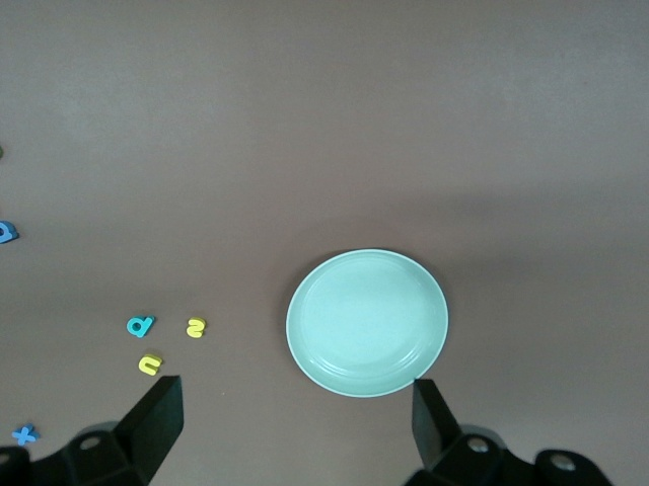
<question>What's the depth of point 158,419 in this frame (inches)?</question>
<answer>I'd estimate 5.0 in.</answer>
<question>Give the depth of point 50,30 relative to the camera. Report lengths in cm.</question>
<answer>Roughly 40.7 cm from the viewpoint.</answer>
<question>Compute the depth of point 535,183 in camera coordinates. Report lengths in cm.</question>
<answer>Its depth is about 46.5 cm.</answer>
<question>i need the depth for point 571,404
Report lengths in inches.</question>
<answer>21.4 in, roughly.</answer>
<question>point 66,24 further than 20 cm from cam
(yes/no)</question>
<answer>yes</answer>
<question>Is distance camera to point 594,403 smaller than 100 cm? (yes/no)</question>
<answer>yes</answer>
